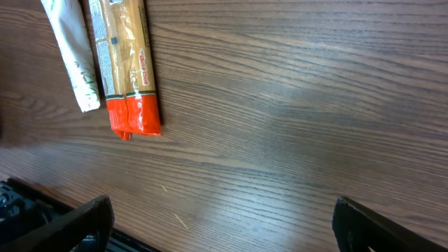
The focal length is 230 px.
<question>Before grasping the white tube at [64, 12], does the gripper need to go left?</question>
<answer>Yes</answer>
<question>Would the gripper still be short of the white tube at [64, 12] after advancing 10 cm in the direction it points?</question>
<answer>Yes</answer>
